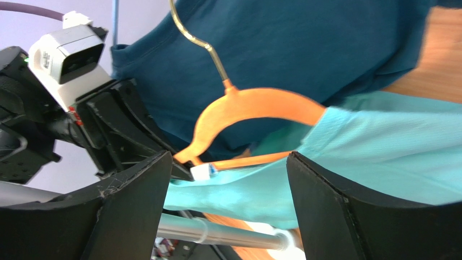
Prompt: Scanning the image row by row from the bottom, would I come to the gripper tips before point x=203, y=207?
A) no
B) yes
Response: A

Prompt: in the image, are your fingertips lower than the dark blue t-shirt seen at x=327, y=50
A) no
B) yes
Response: B

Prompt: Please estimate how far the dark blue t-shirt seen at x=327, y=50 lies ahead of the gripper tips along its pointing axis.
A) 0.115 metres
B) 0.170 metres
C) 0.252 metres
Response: B

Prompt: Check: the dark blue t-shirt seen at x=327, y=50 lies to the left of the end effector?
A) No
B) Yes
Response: A

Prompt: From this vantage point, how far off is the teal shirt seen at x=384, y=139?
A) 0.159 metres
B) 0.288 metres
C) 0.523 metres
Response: A

